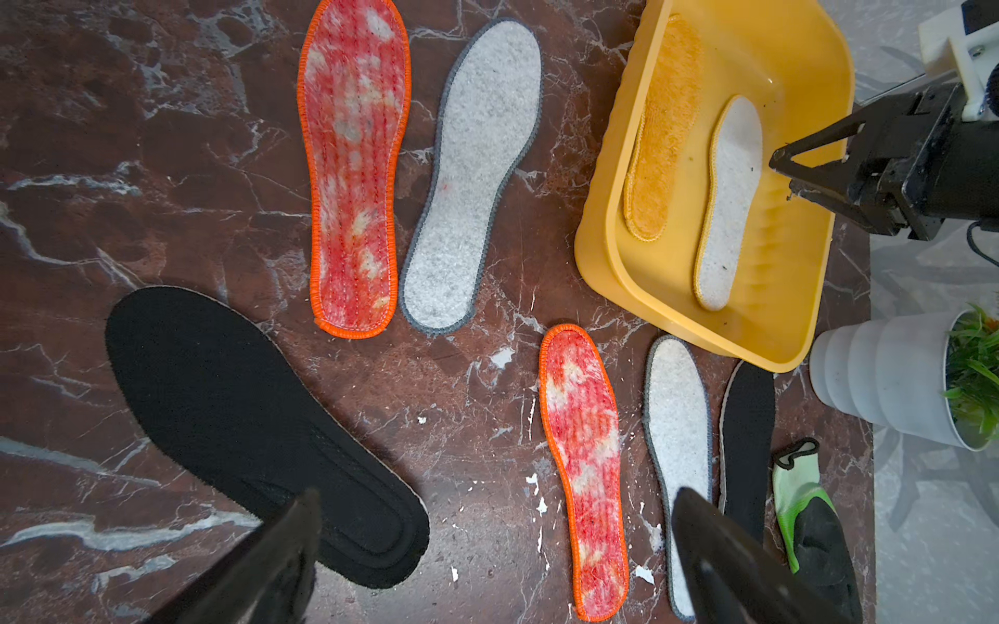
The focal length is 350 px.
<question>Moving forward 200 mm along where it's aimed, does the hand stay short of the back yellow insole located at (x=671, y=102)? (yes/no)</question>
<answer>Yes</answer>
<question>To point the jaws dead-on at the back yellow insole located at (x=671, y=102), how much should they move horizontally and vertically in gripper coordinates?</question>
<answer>17.6 cm to the right and 10.4 cm up</answer>
